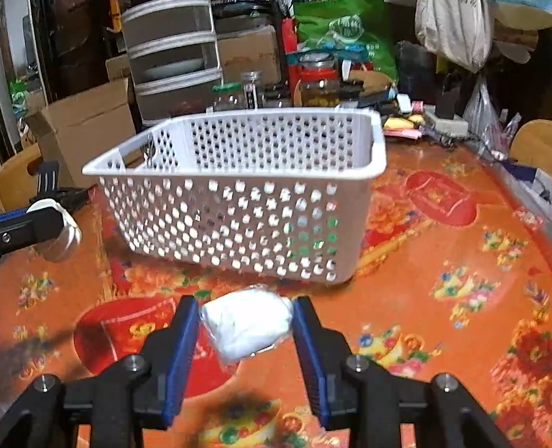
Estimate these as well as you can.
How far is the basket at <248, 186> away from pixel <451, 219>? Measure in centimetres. 29.2 centimetres
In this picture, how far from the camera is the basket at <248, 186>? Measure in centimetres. 23.1 centimetres
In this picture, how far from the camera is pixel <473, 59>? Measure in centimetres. 62.9 centimetres
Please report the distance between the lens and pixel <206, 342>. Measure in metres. 0.247 metres
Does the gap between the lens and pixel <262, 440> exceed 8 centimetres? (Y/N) Y
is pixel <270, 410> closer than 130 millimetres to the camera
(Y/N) N
